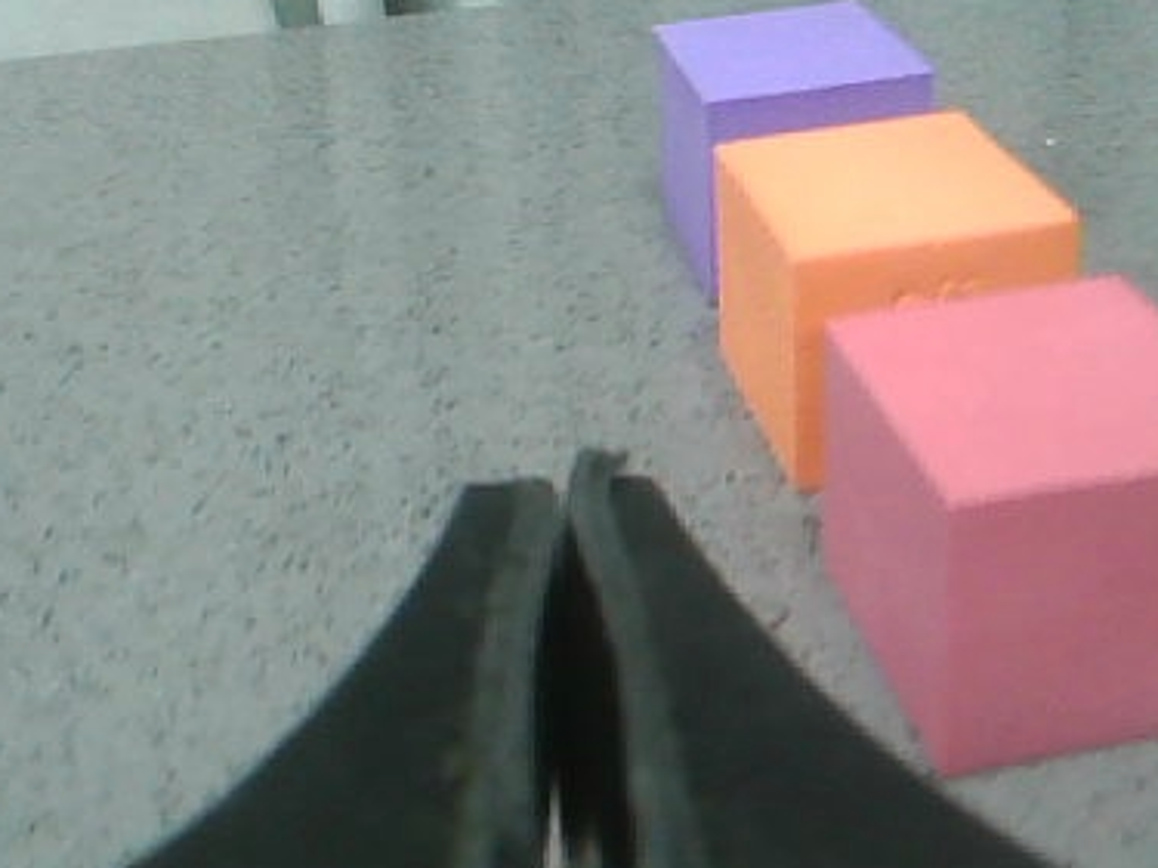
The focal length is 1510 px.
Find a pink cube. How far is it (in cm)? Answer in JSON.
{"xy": [1063, 498], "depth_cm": 23.6}
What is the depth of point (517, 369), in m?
0.39
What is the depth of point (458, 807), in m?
0.07
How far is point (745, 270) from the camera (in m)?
0.34
